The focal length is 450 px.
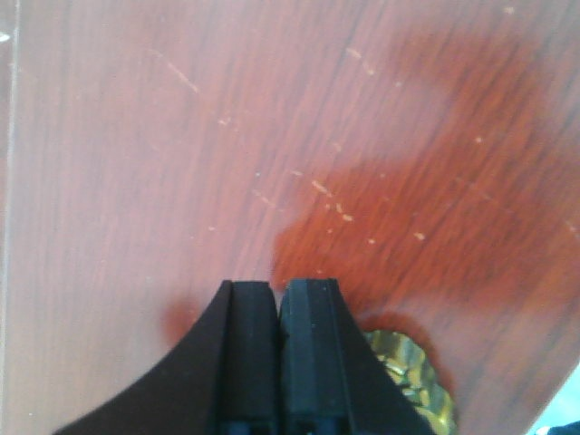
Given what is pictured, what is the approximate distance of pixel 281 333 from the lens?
0.313ft

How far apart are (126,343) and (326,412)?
0.118m

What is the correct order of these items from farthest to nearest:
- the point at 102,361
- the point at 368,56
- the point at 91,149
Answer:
the point at 102,361 → the point at 91,149 → the point at 368,56

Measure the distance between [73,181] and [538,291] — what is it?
0.459 feet

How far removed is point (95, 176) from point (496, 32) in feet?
0.391

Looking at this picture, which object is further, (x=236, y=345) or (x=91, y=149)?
(x=91, y=149)

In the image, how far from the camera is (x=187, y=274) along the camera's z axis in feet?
0.494

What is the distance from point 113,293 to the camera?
0.163 metres

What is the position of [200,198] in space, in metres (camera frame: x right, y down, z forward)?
(-0.025, 0.000, 0.137)

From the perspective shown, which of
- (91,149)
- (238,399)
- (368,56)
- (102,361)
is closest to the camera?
(238,399)

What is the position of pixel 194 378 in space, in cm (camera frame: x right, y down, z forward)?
(-1.4, 2.9, 7.3)

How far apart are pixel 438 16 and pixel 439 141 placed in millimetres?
29

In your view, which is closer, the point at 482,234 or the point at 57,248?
the point at 482,234

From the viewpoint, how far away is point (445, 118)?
111 millimetres

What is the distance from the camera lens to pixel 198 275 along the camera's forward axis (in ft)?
0.492

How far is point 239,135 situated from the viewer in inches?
5.00

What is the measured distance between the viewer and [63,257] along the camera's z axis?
0.159 m

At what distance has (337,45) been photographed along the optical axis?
111 millimetres

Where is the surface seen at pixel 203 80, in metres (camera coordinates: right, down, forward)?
(-0.021, -0.033, 0.123)

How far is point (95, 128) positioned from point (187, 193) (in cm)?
3.4

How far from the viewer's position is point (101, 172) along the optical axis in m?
0.143

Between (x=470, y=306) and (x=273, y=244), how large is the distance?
58 millimetres

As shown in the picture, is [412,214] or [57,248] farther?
[57,248]
